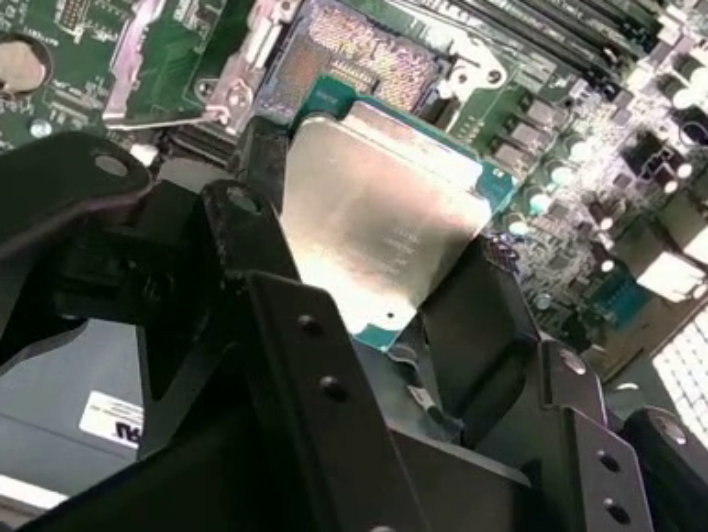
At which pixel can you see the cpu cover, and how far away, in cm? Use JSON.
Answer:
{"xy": [195, 46], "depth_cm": 26.6}

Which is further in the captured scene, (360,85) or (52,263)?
(360,85)

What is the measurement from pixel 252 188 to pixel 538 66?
18.8cm

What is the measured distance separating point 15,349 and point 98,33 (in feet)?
0.653

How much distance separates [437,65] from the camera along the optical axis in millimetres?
270

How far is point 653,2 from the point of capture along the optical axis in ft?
0.769

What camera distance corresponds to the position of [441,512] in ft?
0.271

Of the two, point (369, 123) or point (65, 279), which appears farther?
point (369, 123)

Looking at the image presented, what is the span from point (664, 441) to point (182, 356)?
7.2 centimetres

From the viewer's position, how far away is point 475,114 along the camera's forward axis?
285 mm

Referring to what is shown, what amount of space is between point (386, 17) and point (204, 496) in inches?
8.77

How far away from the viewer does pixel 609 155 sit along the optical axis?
11.68 inches

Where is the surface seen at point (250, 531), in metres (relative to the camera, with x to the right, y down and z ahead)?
(-0.010, 0.025, 0.069)

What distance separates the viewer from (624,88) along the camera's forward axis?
0.260 metres

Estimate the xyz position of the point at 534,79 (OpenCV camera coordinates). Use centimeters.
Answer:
(6.9, -7.1, 27.8)

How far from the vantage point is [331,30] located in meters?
0.262

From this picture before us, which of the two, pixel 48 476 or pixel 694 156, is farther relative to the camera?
pixel 694 156

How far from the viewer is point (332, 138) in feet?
0.444
